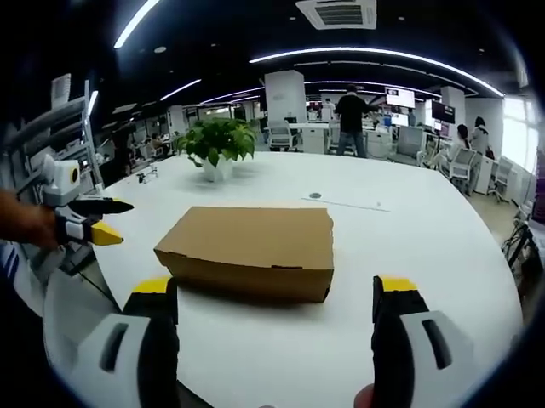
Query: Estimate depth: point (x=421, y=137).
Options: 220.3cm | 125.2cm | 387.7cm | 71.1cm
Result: 220.3cm
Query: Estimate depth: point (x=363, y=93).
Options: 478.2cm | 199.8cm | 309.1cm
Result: 478.2cm
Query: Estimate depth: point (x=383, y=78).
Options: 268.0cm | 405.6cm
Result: 405.6cm
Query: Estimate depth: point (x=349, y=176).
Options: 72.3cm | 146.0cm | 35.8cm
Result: 72.3cm
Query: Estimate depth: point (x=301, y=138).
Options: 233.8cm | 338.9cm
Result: 338.9cm
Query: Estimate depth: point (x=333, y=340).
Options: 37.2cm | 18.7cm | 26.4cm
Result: 18.7cm
